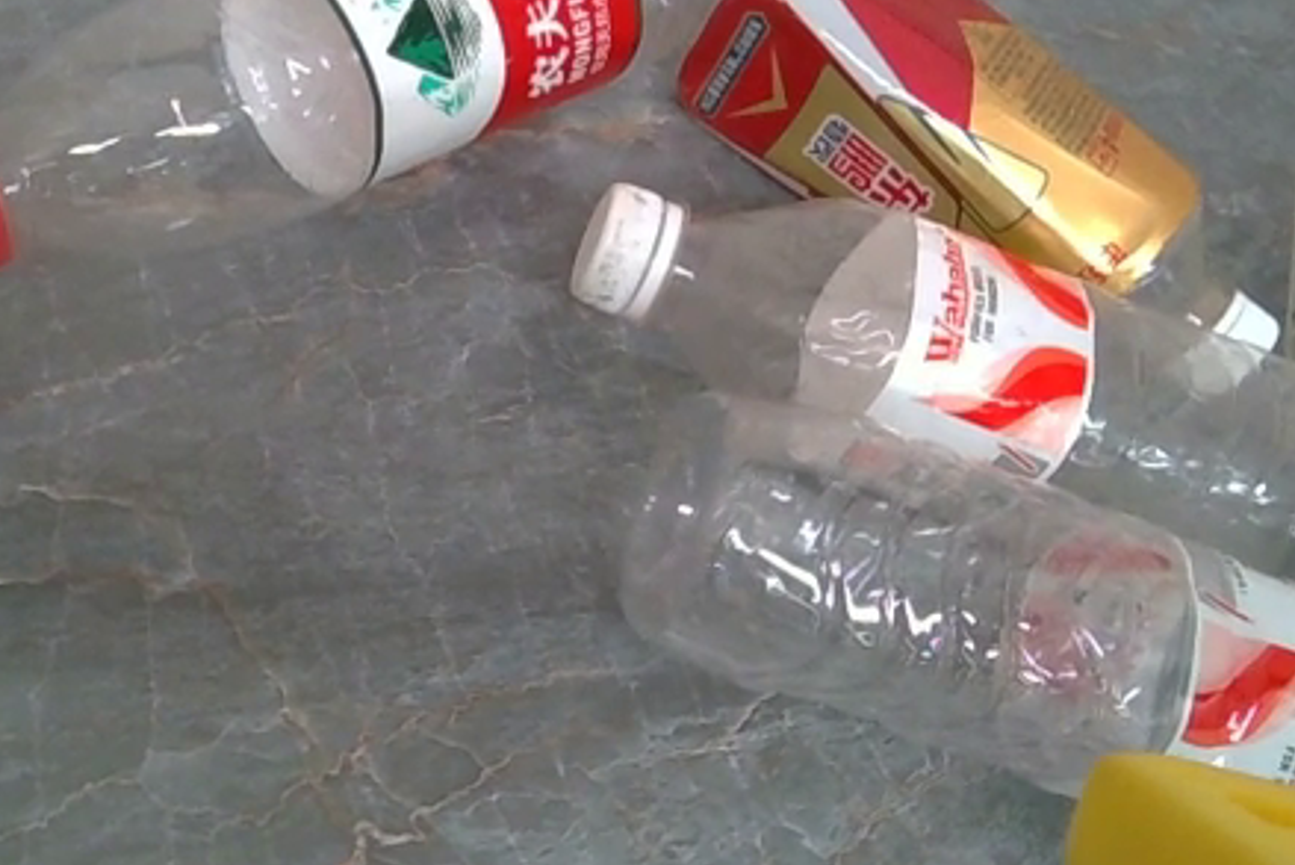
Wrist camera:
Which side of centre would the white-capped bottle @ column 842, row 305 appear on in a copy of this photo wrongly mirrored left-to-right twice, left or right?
right
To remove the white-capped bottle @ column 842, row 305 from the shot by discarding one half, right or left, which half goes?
right
